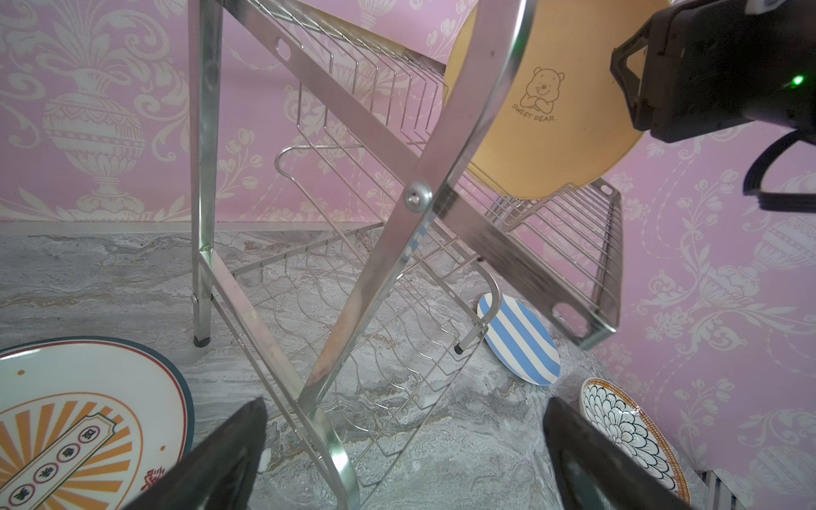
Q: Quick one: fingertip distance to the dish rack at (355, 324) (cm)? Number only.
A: 5.0
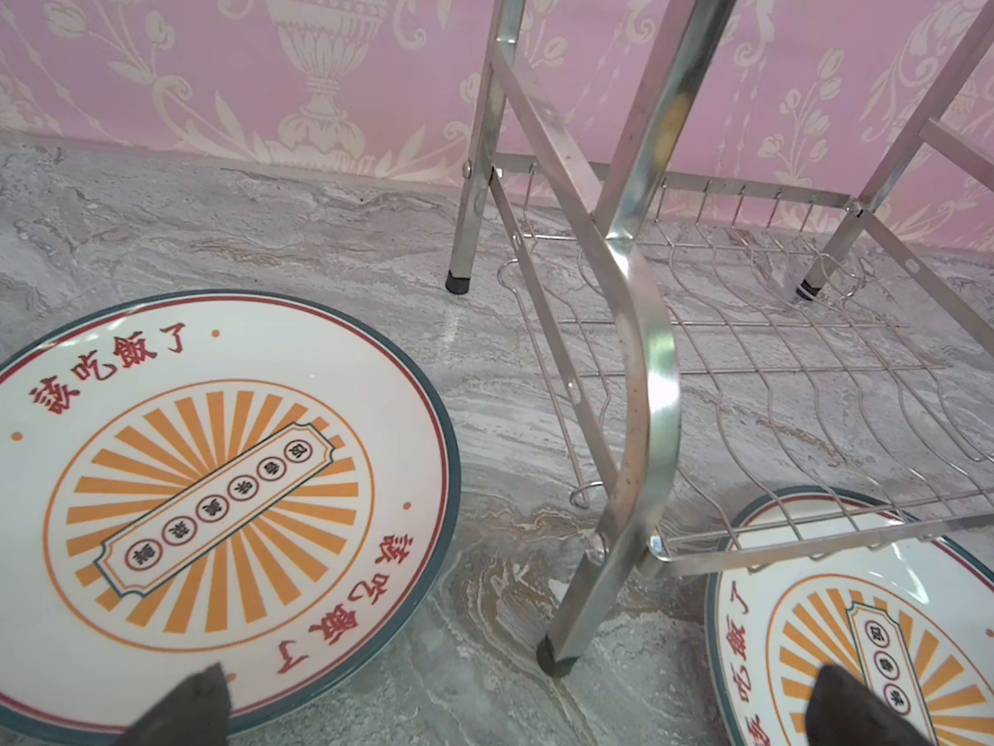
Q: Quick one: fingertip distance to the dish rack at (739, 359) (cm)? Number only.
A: 37.3
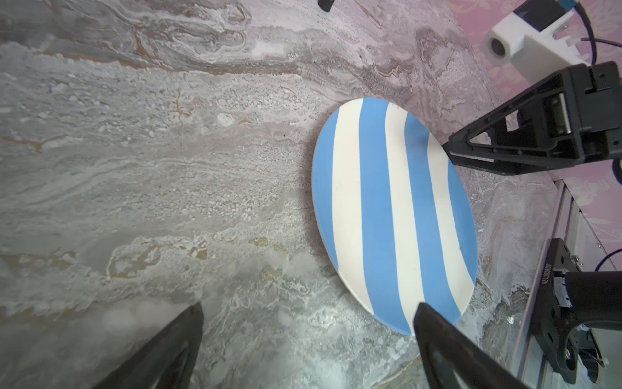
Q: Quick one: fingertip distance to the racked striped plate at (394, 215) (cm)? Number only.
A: 12.9
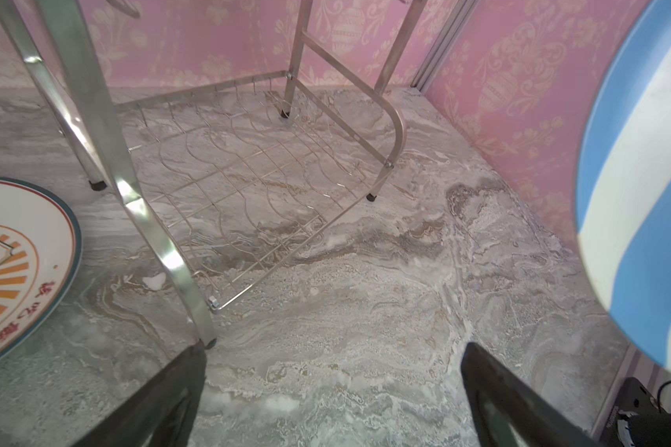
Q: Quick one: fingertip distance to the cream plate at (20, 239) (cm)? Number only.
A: 35.5
